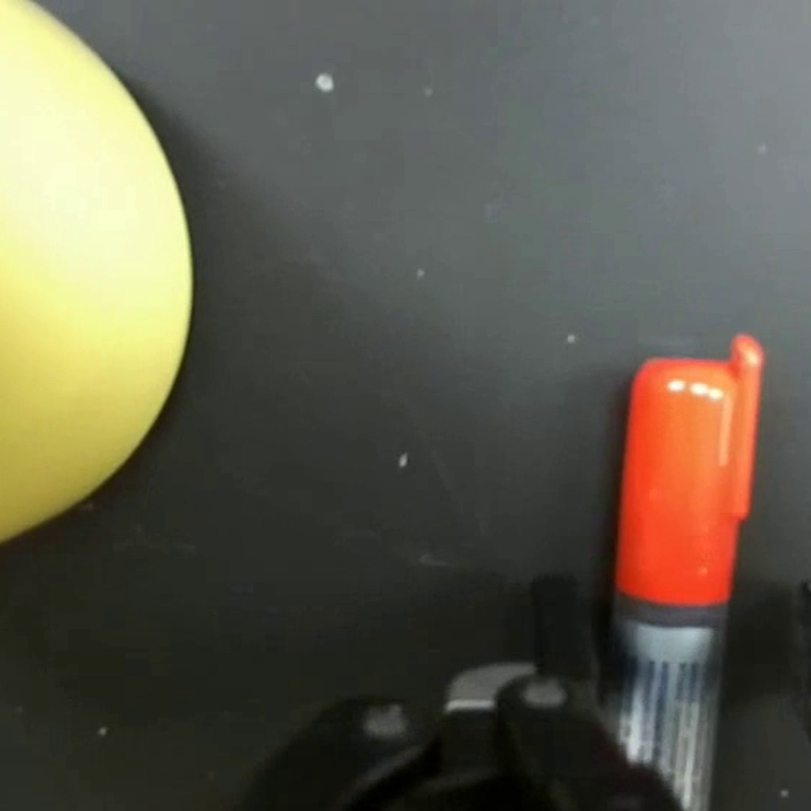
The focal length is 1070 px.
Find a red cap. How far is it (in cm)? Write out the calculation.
Pixel: (689, 463)
Edge pixels: (676, 603), (698, 359)
Apparent span = sqrt((698 - 676)^2 + (603 - 359)^2) = 245 px
Real span: about 3.7 cm
Distance = focal length * real span / apparent span = 1070 * 3.7 / 245 = 16.2 cm
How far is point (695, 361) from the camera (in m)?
0.162
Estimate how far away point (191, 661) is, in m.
0.186
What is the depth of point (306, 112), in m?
0.168
